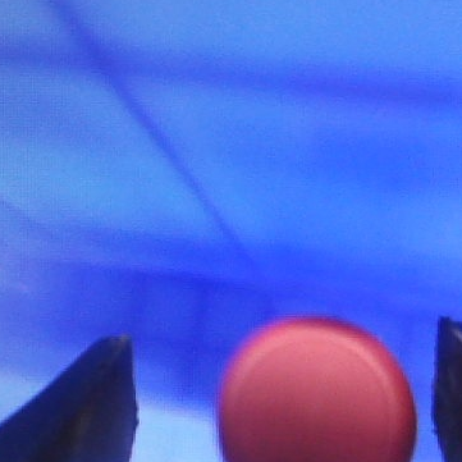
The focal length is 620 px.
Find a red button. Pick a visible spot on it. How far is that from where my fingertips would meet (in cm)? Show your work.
Where the fingertips would meet: at (283, 375), depth ≈ 11.7 cm
Red button: at (318, 419), depth ≈ 11.2 cm
Forward = object depth − fingertip depth = 11.2 − 11.7 = -0.5 cm
Right of the fingertips ≈ 0.6 cm
Down from the fingertips ≈ 0.6 cm
Distance = √(forward² + right² + down²) = √((-0.5)² + 0.6² + 0.6²) = 1.0 cm
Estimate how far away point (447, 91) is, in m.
0.071
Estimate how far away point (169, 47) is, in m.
0.073
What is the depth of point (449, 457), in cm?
11.0
